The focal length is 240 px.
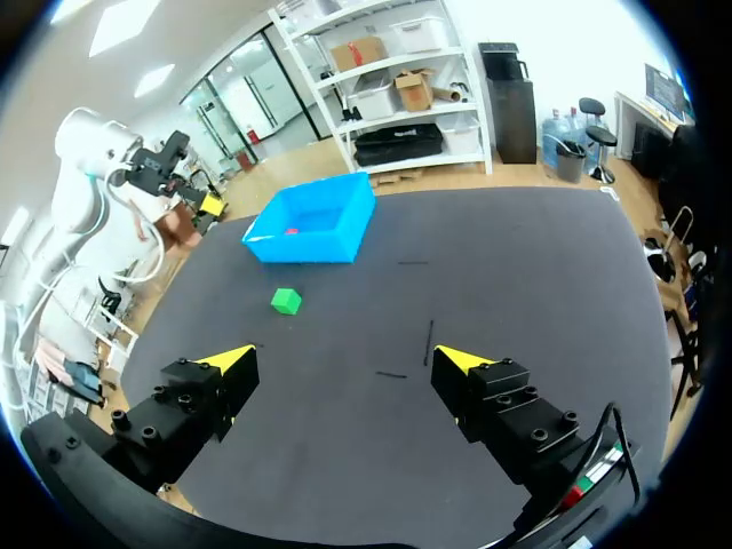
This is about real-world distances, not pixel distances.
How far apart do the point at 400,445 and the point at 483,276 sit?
0.227 m

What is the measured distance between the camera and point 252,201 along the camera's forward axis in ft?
8.787

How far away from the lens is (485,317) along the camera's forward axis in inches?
9.82

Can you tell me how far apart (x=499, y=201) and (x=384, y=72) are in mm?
1573

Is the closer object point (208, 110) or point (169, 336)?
point (169, 336)

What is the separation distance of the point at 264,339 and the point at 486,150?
1.801 metres

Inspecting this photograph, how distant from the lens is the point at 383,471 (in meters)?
0.178

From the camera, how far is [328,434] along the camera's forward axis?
0.744 ft

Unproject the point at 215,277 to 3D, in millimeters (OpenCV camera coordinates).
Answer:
(-345, 26, 539)

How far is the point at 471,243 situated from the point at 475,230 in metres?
0.028

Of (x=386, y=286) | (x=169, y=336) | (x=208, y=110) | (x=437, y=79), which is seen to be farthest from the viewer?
(x=208, y=110)

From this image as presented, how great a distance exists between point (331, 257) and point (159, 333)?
21.50 inches

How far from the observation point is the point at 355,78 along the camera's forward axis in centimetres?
154.3

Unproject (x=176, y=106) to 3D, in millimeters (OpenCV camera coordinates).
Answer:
(-3541, -3212, 3058)

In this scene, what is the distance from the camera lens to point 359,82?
138.9 centimetres

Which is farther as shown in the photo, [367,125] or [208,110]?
[208,110]

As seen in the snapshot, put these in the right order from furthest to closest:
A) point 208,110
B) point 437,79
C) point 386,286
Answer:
point 208,110 → point 437,79 → point 386,286

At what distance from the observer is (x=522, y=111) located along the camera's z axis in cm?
112.8

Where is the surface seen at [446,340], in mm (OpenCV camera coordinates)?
(106, 84, 253)

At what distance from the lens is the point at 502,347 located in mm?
218

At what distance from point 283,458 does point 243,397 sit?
0.751 ft

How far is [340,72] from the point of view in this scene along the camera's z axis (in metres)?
1.301
